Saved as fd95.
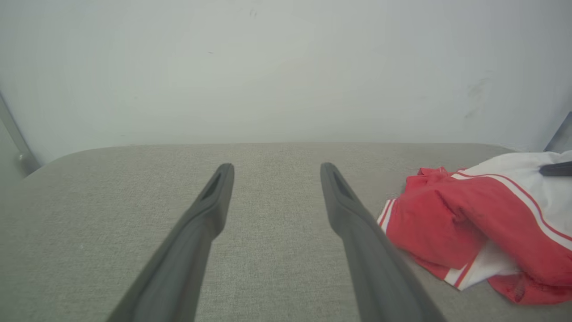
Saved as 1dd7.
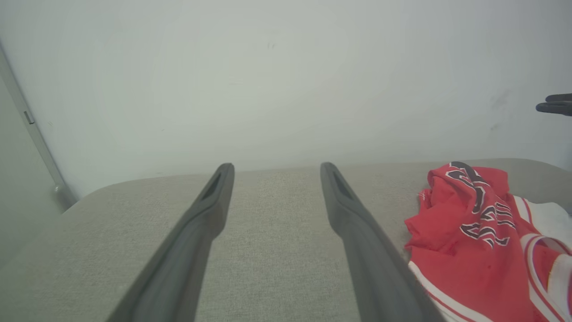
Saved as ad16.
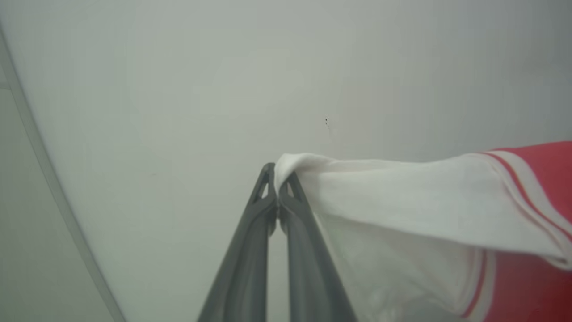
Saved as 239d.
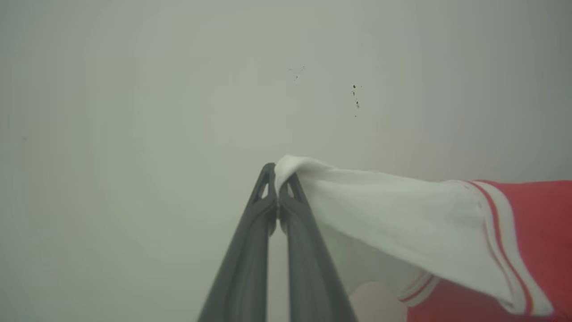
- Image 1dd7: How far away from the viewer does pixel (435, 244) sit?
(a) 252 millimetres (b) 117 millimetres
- a
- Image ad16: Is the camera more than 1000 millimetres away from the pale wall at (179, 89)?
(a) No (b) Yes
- a
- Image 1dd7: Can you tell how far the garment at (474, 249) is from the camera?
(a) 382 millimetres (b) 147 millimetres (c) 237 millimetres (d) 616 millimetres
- c
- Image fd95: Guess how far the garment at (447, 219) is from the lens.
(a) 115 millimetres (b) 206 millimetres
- b
